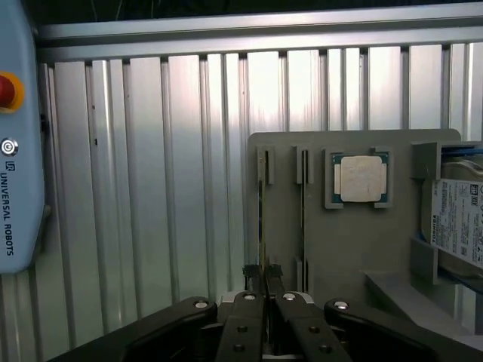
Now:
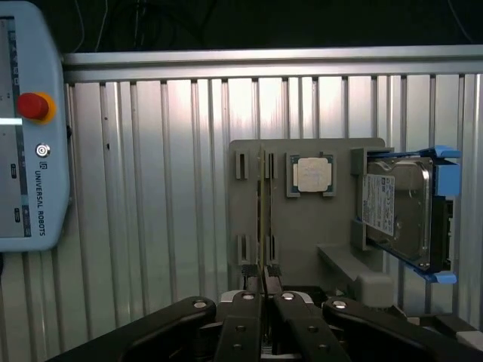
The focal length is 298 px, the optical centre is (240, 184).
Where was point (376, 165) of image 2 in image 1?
[458, 166]
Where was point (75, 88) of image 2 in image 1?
[55, 69]
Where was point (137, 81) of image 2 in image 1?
[131, 58]
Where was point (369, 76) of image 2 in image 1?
[439, 45]
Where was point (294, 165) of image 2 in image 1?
[336, 166]
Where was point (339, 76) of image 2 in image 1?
[398, 46]
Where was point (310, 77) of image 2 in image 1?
[357, 48]
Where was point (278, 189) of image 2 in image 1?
[314, 198]
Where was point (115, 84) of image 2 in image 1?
[103, 62]
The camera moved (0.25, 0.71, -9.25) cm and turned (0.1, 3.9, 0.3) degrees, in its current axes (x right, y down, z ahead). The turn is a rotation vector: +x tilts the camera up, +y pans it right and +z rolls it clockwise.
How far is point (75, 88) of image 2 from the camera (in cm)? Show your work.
Same point in image 1: (55, 69)
Lens distortion: small
With the camera's turn undone = (55, 69) rotated by (-0.1, -3.9, -0.3) degrees = (25, 65)
Shift in x = 25 - 75 = -50 px
Pixels from centre = 25 - 240 = -215 px
Depth = (focal length * move right - pixels from centre * move ahead) / shift = (298 * 0.25 - (-215) * (-9.25)) / (-50) = (74.5 - 1988.75) / (-50) = -1914.25 / (-50) = 38.3 cm
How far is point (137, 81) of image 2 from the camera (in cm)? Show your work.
Same point in image 1: (131, 58)
Lens distortion: small
With the camera's turn undone = (131, 58) rotated by (-0.1, -3.9, -0.3) degrees = (107, 56)
Shift in x = 107 - 137 = -30 px
Pixels from centre = 107 - 240 = -133 px
Depth = (focal length * move right - pixels from centre * move ahead) / shift = (298 * 0.25 - (-133) * (-9.25)) / (-30) = (74.5 - 1230.25) / (-30) = -1155.75 / (-30) = 38.5 cm
